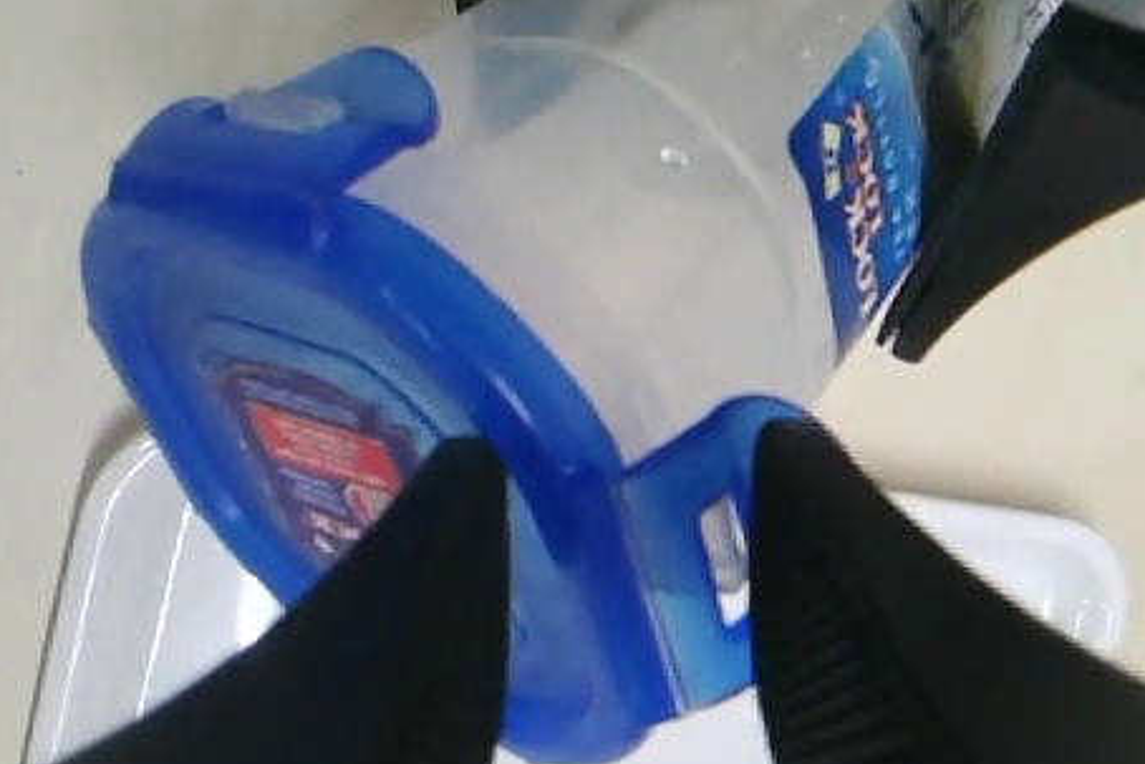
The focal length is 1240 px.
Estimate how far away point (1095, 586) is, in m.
0.336
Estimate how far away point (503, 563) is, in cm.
11.0
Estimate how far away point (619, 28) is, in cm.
13.0
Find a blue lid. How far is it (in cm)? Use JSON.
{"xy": [296, 341], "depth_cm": 11.4}
